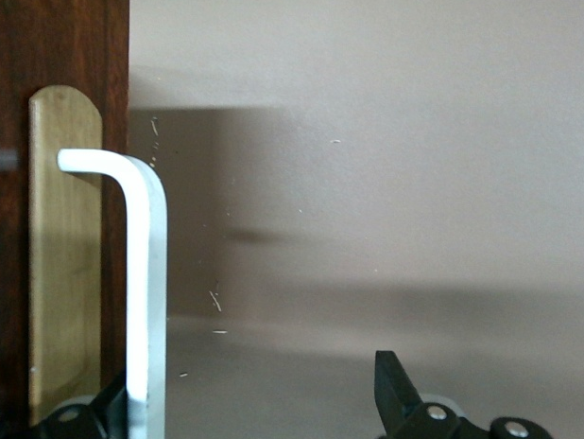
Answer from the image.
closer to viewer the spot at (167, 301) vs the spot at (140, 413) ... the spot at (140, 413)
camera range gap the spot at (316, 423) over the handle located at (141, 284) ... 6.5 inches
depth reading for the spot at (312, 72) ... 10.3 inches
